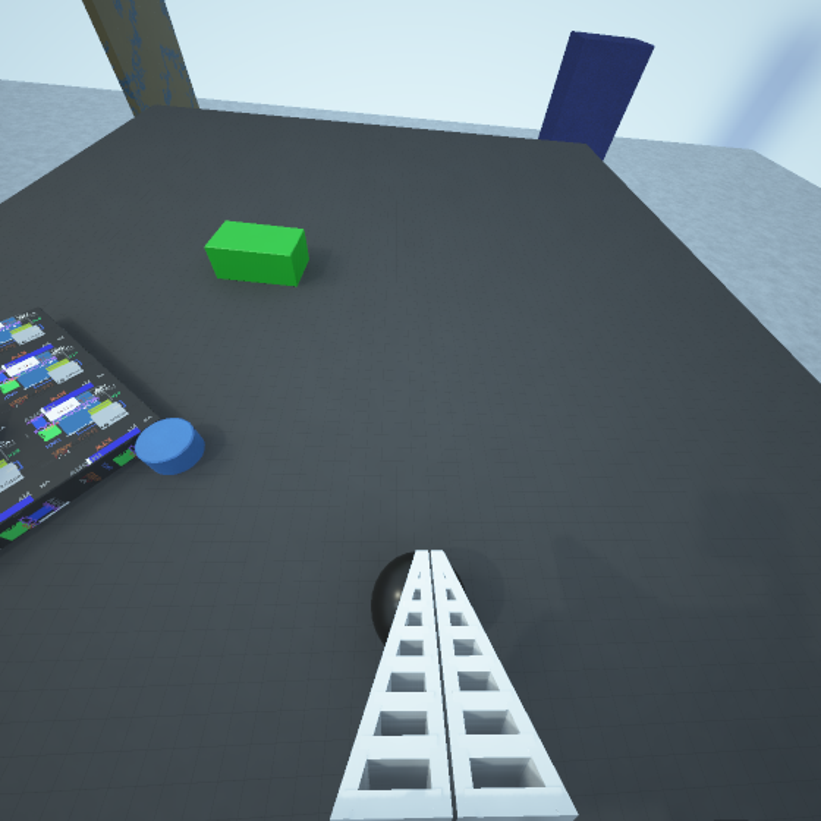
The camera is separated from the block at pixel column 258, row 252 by 38.2 cm.
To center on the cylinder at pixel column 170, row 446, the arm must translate left.
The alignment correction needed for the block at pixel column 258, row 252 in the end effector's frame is 17.4 cm to the left and 7.3 cm up.
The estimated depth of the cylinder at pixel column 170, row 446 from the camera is 25.2 cm.
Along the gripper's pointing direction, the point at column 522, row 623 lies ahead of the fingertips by 4.3 cm.
